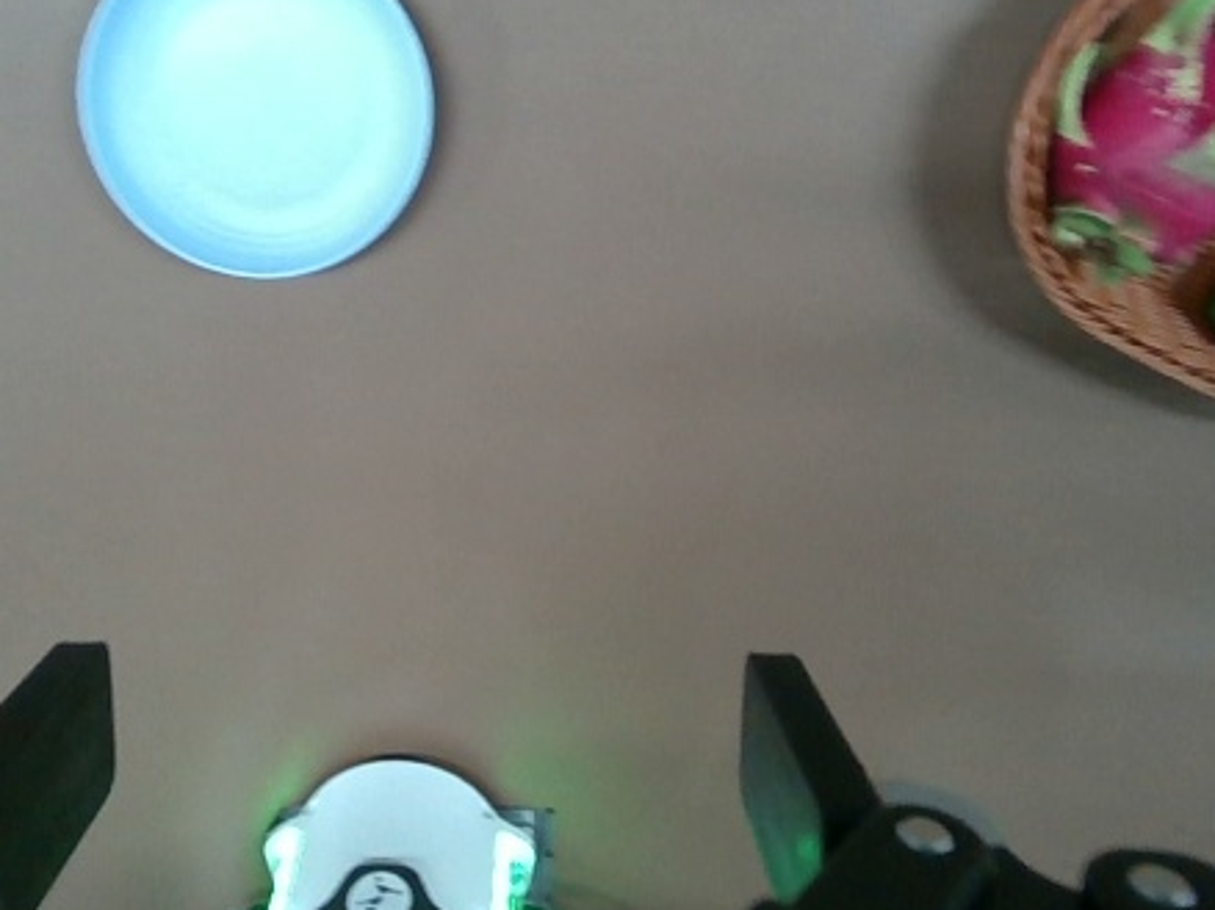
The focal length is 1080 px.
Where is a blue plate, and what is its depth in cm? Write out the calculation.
Pixel: (256, 76)
Opposite edges: (78, 100), (433, 100)
Span in pixels = 433 - 78 = 355 px
Physical span ≈ 20.1 cm
Distance from the camera = focal length · physical span / span in pixels = 1080 · 20.1 / 355 = 61.1 cm
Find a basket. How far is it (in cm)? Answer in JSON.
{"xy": [1147, 313], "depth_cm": 60.8}
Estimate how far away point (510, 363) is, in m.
0.666
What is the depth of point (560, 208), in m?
0.639
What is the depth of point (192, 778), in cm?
75.4
